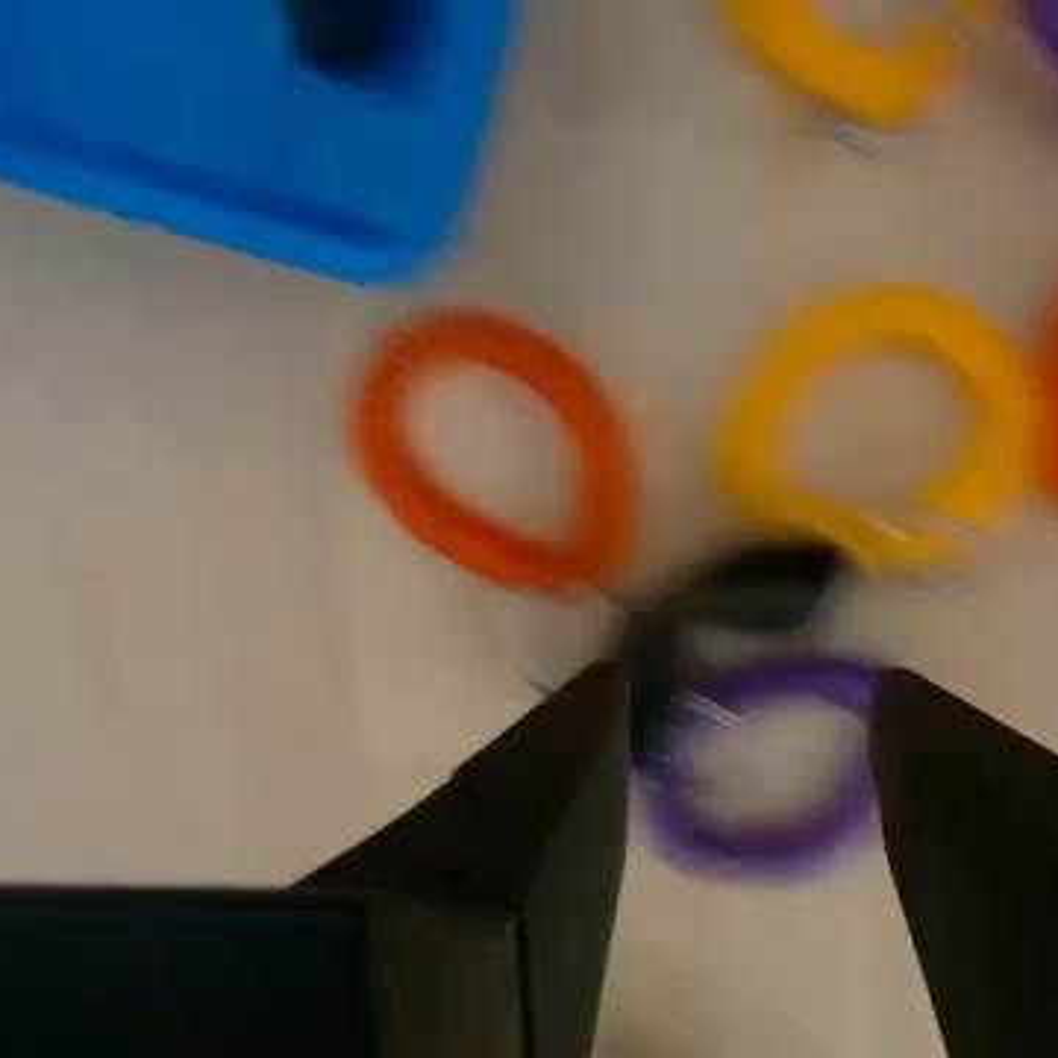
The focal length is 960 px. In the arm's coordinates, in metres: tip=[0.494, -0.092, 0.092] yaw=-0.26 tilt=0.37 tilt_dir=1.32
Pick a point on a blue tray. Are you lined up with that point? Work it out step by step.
Blue tray: at (139, 98)
Spot straight below the gripper: (710, 643)
Error right in the picture ≈ -0.117 m
Error up in the picture ≈ 0.112 m
Picture right, in the arm's axes = (cos(yaw), sin(yaw)) = (cos(-0.26), sin(-0.26)) = (0.966, -0.257)
Picture up, in the arm's axes = (-sin(yaw), cos(yaw)) = (0.257, 0.966)
Move = error right × picture right + error up × picture up = -0.117 × (0.966, -0.257) + 0.112 × (0.257, 0.966) = (-0.084, 0.138) m
Goal = tip + move = (0.494, -0.092) + (-0.084, 0.138) = (0.410, 0.046) m
Length of the move = √((-0.084)² + 0.138²) = 0.162 m
Lined up (within 0.02 m)? 0.162 ≥ 0.02, so no
